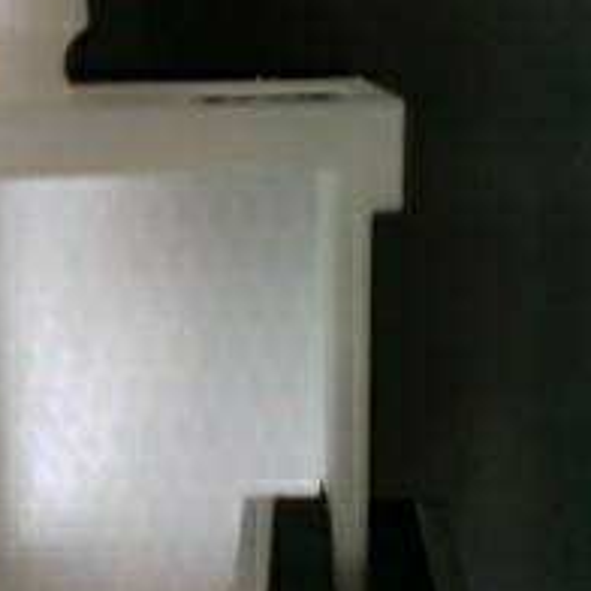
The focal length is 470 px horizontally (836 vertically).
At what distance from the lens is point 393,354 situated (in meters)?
0.108

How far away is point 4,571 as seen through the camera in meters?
0.121

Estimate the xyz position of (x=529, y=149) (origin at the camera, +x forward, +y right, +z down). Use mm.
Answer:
(100, 50, -18)

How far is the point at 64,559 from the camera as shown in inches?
4.78

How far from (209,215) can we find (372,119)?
0.159 feet

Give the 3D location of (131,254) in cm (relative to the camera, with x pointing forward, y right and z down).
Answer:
(11.0, -3.7, -0.5)

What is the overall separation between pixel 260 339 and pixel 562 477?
0.243ft

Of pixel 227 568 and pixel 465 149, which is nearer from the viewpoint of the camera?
pixel 465 149

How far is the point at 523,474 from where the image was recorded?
0.368 feet

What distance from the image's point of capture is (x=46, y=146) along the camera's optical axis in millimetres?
71

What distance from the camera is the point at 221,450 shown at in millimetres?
117

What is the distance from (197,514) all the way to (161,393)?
0.064ft

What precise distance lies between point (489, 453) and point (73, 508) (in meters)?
0.101

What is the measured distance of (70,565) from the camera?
122 mm

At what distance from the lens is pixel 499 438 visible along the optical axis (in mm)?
111

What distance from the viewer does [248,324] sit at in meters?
0.112

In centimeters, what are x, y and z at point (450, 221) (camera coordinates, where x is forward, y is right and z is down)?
(10.3, 3.4, -0.9)

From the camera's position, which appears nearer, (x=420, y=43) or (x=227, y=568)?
(x=420, y=43)

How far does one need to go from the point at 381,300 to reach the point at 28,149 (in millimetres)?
69
